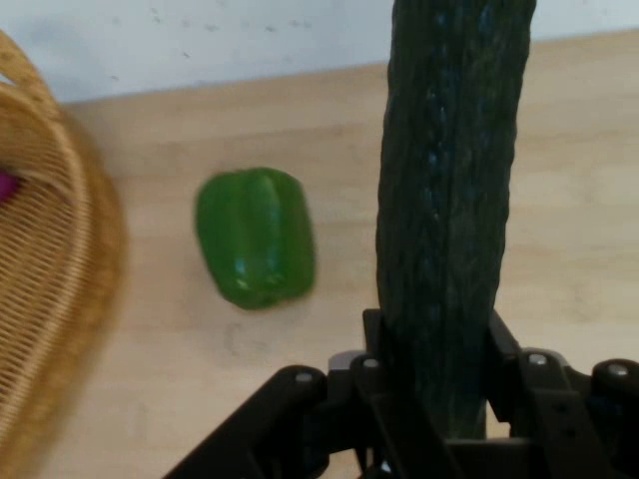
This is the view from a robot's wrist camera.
[INFO] depth to the long dark green cucumber seen at column 450, row 181: 0.140 m
[INFO] depth to the spot at pixel column 142, row 335: 0.428 m
[INFO] depth to the wicker basket seen at column 45, row 289: 0.439 m
[INFO] depth to the green bell pepper seen at column 256, row 238: 0.363 m
[INFO] depth to the spot at pixel column 319, row 102: 0.450 m
